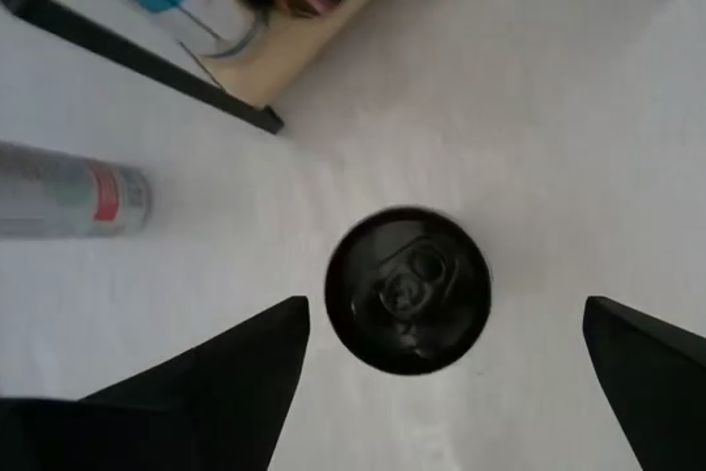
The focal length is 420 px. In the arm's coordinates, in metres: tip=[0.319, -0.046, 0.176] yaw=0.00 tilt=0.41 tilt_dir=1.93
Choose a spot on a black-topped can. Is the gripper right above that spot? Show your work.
Black-topped can: at (407, 289)
Spot straight below the gripper: (447, 304)
Error right in the picture ~ -0.012 m
Error up in the picture ~ 0.004 m
Picture right, in the arm's axes = (cos(yaw), sin(yaw)) = (cos(0.00), sin(0.00)) = (1.000, 0.000)
Picture up, in the arm's axes = (-sin(yaw), cos(yaw)) = (0.000, 1.000)
Move = error right * picture right + error up * picture up = -0.012 * (1.000, 0.000) + 0.004 * (0.000, 1.000) = (-0.012, 0.004) m
Target = tip + move = (0.319, -0.046) + (-0.012, 0.004) = (0.307, -0.042) m
Length of the move = sqrt((-0.012)**2 + 0.004**2) = 0.013 m
Lined up (within 0.02 m)? 0.013 < 0.02, so yes
